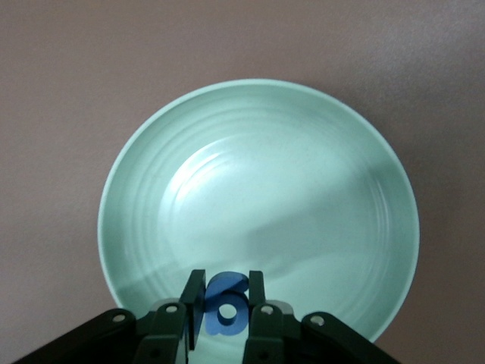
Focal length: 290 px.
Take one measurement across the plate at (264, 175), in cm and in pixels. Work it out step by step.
Physical size ~ 19.1 cm
Opposite edges: (104, 187), (418, 221)
Apparent size = sqrt((418 - 104)**2 + (221 - 187)**2) = 316 px
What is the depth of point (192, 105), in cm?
17.7
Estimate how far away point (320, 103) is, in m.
0.169
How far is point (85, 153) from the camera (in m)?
0.207
